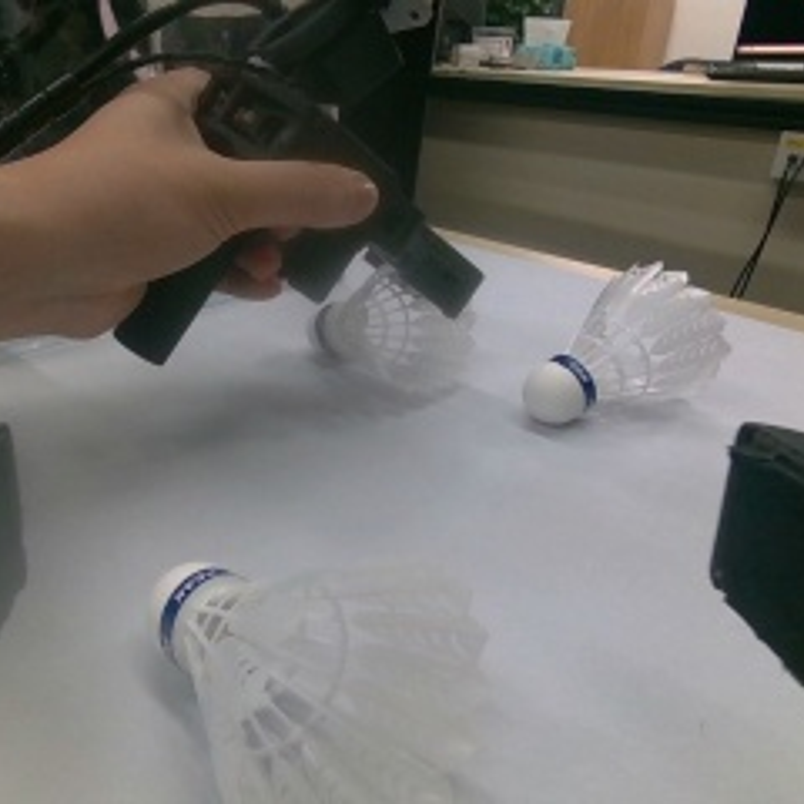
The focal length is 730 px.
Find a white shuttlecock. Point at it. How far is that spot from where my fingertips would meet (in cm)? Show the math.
Where the fingertips would meet: at (357, 456), depth ≈ 11.2 cm
White shuttlecock: at (648, 350), depth ≈ 29.3 cm
Ahead = object depth - fingertip depth = 29.3 - 11.2 = 18.1 cm
Right of the fingertips ≈ 13.2 cm
Down from the fingertips ≈ -2.9 cm
Distance = √(ahead² + right² + down²) = √(18.1² + 13.2² + (-2.9)²) = 22.6 cm
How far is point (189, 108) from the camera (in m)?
0.254
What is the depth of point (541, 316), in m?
0.412
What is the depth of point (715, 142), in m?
1.363
